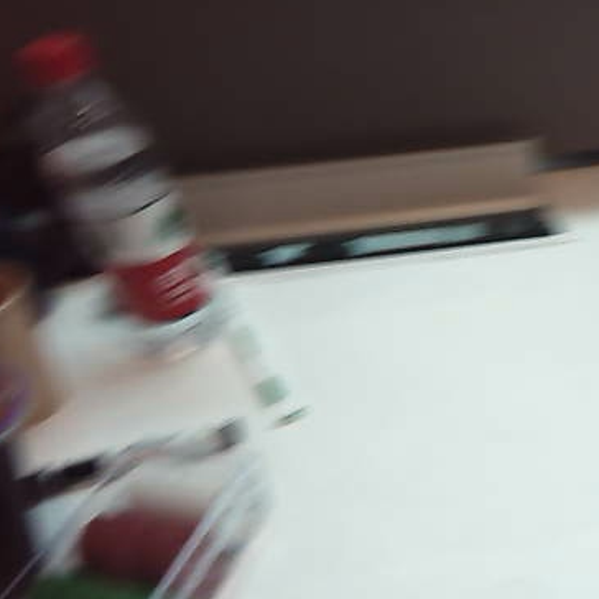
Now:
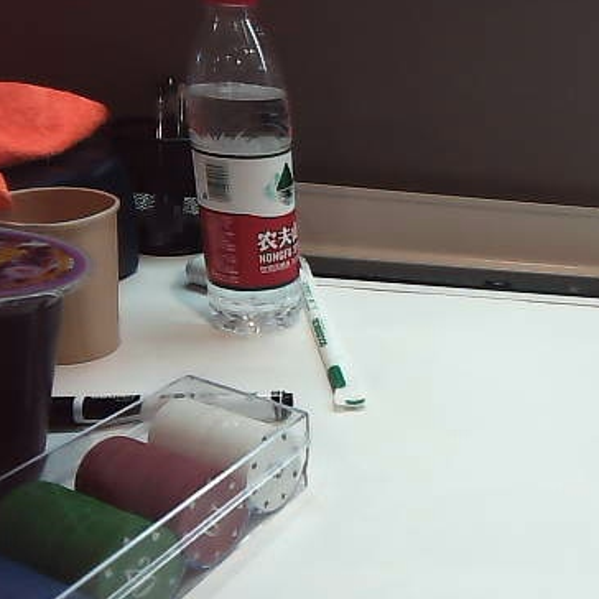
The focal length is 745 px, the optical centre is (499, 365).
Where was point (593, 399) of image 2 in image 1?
[498, 358]
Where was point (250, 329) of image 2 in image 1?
[176, 354]
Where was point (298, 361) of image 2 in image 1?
[229, 381]
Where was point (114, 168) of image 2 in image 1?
[4, 226]
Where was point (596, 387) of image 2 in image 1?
[500, 345]
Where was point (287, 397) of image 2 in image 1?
[231, 425]
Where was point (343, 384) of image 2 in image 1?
[277, 396]
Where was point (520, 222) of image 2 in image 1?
[406, 176]
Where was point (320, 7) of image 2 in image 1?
[156, 4]
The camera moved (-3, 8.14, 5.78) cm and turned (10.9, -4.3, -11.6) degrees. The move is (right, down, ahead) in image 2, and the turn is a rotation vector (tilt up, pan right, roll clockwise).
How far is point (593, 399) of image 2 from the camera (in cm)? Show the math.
In image 1: (498, 358)
Lens distortion: small
Corrected for the turn = (498, 358) rotated by (-10.9, 4.3, 11.6) degrees = (541, 506)
Disparity in y = 506 − 399 = 107 px
Pixels from centre = 506 − 365 = 141 px
Depth = (focal length × move down − pixels from centre × move ahead) / disparity = (745 × 8.14 − 141 × 5.78) / 107 = (6064.3 − 814.98) / 107 = 5249.32 / 107 = 49.1 cm
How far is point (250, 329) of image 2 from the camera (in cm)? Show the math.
In image 1: (176, 354)
Lens distortion: small
Corrected for the turn = (176, 354) rotated by (-10.9, 4.3, 11.6) degrees = (233, 436)
Disparity in y = 436 − 329 = 107 px
Pixels from centre = 436 − 365 = 71 px
Depth = (focal length × move down − pixels from centre × move ahead) / disparity = (745 × 8.14 − 71 × 5.78) / 107 = (6064.3 − 410.38) / 107 = 5653.92 / 107 = 52.8 cm
